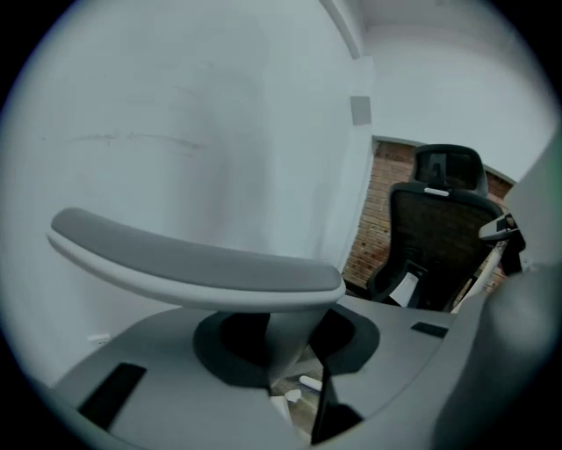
[request] I want to know how far the spot at 366,205 is from the camera. [cm]
[reply] Approximately 107.3cm
[request] If I drew a straight line from the spot at 192,185 to the red brick wall at 374,234, how long would it be in cm?
[reply] Approximately 130.8cm
[request] I'm trying to figure out how much farther back the red brick wall at 374,234 is than the spot at 300,255. Any idea in cm?
[reply] Approximately 25.4cm
